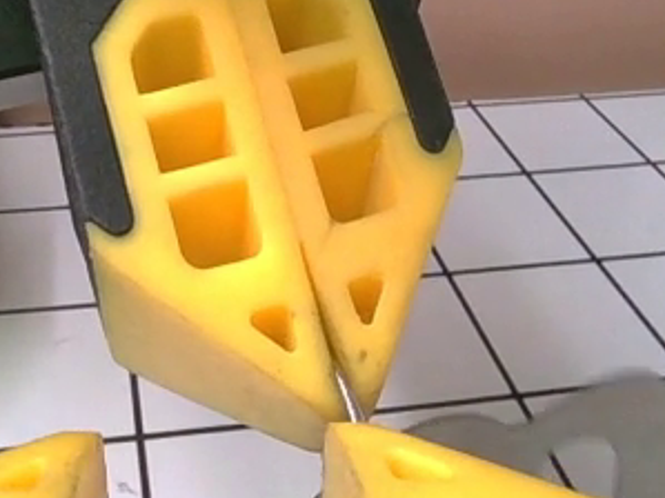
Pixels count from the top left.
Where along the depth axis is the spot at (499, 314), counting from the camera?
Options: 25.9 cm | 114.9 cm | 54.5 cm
54.5 cm
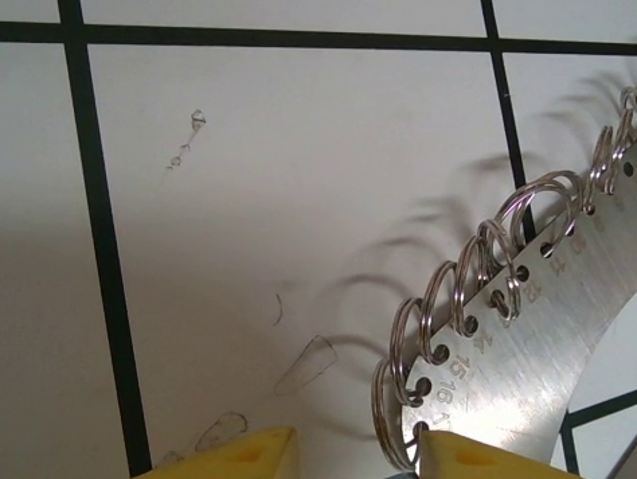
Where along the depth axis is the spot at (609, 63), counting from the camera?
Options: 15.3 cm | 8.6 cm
15.3 cm
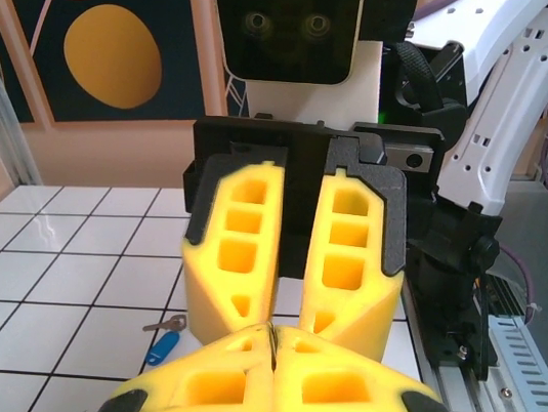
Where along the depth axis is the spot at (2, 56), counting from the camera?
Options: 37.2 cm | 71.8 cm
71.8 cm
